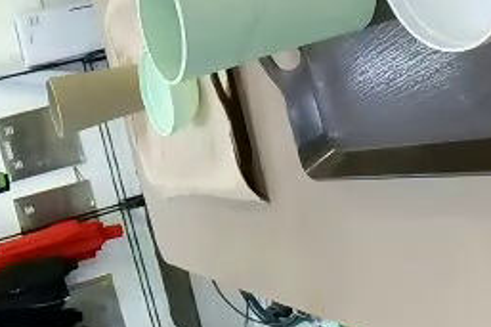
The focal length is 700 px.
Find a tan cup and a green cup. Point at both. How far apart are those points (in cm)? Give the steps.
Tan cup: at (85, 100), depth ≈ 94.8 cm
Green cup: at (216, 14), depth ≈ 43.0 cm
Difference across the image ≈ 14.3 cm
Depth difference = 94.8 - 43.0 = 51.8 cm
Straight-line distance = √(difference across the image² + depth difference²) = √(14.3² + 51.8²) = 53.7 cm
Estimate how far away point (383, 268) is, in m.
0.59
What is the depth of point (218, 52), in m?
0.45
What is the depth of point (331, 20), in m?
0.47
